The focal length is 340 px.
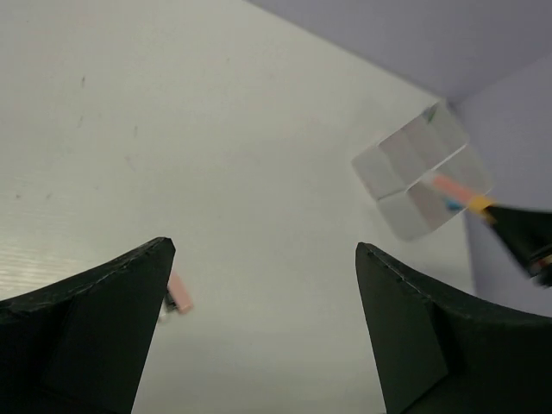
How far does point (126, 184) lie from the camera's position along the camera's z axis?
42.8 cm

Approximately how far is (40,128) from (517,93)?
92.9cm

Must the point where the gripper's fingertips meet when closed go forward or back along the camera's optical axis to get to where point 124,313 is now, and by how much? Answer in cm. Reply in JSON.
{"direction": "back", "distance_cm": 4.4}

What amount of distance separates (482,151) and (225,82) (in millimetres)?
650

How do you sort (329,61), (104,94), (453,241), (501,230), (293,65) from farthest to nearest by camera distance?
1. (453,241)
2. (329,61)
3. (293,65)
4. (104,94)
5. (501,230)

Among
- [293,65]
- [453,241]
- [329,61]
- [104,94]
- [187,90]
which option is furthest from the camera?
[453,241]

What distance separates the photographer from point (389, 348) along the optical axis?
0.104 m

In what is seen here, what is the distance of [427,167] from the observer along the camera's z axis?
0.633 meters

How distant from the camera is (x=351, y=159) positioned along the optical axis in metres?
0.647

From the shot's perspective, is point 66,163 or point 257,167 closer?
point 66,163

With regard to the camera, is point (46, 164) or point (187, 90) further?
point (187, 90)

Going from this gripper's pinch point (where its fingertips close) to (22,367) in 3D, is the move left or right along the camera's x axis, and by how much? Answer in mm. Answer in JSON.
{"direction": "left", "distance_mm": 42}

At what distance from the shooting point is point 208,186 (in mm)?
484

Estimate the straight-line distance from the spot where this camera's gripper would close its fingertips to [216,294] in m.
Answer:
0.323

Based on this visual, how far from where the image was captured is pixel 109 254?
15.67 inches

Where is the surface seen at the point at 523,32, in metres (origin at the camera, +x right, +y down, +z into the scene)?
(0.498, -0.357, 0.674)

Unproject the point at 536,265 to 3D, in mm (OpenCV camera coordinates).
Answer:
(277, 59, 356)

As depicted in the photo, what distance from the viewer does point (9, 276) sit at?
1.132 ft

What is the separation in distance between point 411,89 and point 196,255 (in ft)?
2.210

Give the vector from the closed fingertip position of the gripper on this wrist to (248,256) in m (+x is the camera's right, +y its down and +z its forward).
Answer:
(-0.033, 0.050, 0.338)

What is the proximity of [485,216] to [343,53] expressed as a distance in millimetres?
476

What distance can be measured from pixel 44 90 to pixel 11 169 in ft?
0.354

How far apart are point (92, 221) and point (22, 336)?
0.374m

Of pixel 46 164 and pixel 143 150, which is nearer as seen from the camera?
pixel 46 164

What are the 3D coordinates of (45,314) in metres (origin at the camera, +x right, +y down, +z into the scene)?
(-0.048, 0.022, 0.070)

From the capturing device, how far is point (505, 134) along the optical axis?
77.8cm

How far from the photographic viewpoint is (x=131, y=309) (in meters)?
0.110
